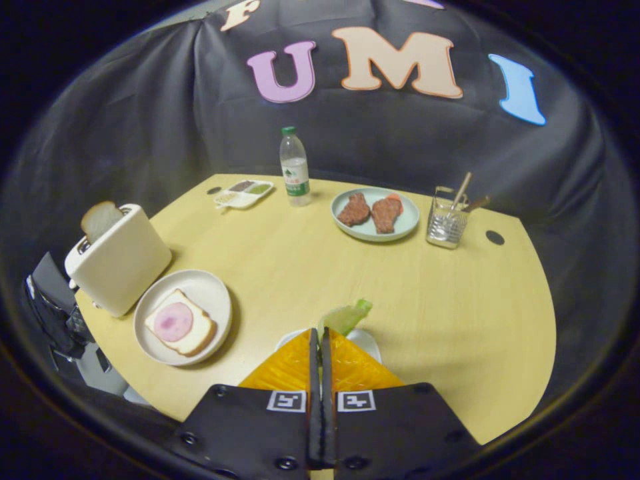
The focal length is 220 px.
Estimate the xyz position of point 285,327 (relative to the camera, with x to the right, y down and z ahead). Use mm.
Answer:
(-52, 150, 302)

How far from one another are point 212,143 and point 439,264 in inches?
42.47

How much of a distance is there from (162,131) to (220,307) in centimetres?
96.8

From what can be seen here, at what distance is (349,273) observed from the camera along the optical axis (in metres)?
0.391

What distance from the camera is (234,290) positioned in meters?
0.362

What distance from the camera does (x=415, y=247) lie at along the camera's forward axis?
43.7 centimetres

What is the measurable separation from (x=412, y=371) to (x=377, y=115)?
2.523 feet

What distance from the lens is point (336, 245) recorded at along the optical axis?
45.6 centimetres

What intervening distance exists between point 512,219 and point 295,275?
2.344ft

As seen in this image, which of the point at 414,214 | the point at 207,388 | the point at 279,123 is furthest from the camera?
the point at 279,123

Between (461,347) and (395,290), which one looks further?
(395,290)

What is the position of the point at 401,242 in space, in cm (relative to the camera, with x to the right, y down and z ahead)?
(17.7, 0.5, 45.3)

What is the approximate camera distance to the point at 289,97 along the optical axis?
2.116ft

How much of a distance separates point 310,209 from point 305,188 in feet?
0.214

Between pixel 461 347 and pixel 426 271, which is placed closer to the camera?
pixel 461 347

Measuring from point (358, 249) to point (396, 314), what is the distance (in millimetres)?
178

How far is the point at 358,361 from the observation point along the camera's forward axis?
0.094 m

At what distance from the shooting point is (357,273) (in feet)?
1.275

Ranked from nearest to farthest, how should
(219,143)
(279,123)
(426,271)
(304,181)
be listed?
(426,271) < (304,181) < (279,123) < (219,143)

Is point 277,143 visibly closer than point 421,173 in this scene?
No

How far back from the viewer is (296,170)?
51.5 centimetres

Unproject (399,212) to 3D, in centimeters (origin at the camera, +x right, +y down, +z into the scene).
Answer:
(19.4, -8.0, 51.1)

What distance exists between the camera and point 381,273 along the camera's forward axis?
38.6 centimetres
